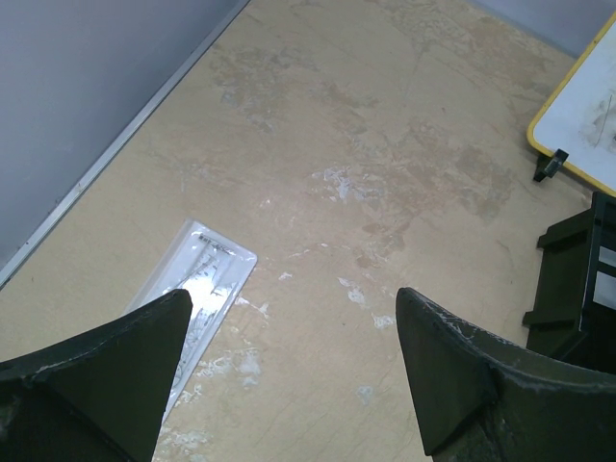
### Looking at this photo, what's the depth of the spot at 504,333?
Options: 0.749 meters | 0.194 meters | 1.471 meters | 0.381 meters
0.381 meters

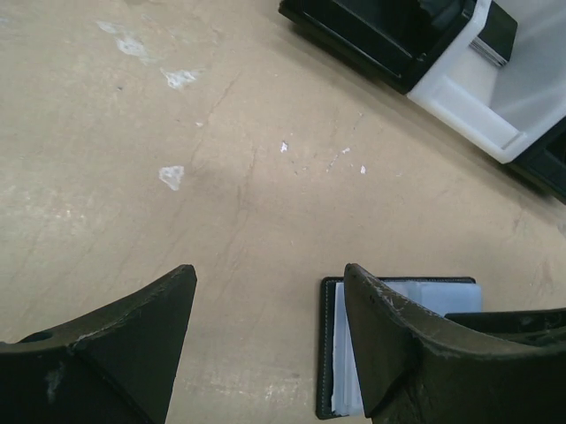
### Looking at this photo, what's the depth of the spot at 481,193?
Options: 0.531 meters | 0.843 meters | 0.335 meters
0.335 meters

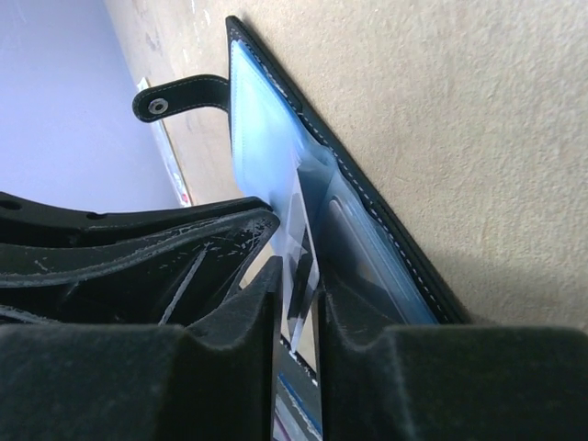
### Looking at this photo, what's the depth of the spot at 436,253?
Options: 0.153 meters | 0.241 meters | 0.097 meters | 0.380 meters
0.097 meters

